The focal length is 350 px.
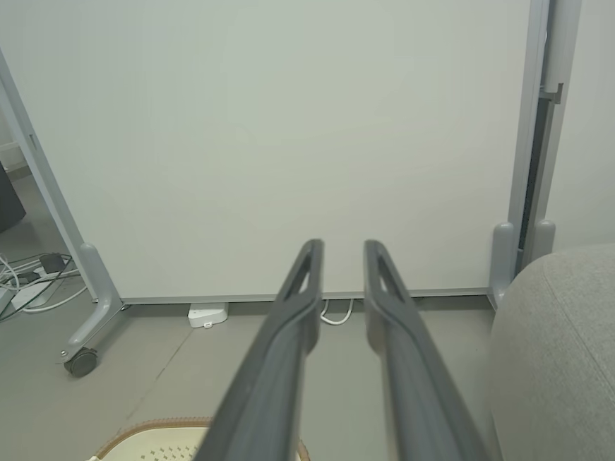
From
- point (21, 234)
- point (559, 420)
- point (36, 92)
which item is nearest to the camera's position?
point (559, 420)

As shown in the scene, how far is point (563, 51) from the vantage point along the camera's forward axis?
0.51 metres

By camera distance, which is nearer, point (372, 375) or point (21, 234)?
point (372, 375)

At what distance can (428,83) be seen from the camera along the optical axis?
576 mm

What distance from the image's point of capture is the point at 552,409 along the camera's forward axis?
10.79 inches

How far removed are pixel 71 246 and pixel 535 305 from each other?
3.314ft

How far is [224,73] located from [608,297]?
653mm

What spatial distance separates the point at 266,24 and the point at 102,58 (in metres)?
0.32

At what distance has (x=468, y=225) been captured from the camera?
0.68 metres

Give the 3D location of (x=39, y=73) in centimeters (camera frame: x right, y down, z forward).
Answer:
(-51.9, -30.5, 70.5)

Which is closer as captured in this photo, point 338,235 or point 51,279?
point 338,235

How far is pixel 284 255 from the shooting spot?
0.80m

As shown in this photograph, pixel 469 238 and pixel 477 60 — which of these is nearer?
pixel 477 60

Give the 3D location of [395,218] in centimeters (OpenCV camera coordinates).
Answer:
(18.3, -2.5, 70.4)

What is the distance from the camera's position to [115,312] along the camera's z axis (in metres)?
0.94

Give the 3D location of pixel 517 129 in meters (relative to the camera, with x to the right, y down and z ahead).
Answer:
(0.376, -0.182, 0.579)

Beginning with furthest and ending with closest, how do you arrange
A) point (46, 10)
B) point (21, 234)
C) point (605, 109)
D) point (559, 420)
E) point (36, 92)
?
point (21, 234) → point (36, 92) → point (46, 10) → point (605, 109) → point (559, 420)

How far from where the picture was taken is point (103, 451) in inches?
18.62

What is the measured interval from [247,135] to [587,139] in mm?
630

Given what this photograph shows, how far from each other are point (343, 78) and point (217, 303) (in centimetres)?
64.3

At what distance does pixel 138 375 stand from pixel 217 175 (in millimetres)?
484

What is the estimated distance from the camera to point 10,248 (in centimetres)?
161.6

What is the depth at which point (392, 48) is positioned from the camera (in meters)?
0.56
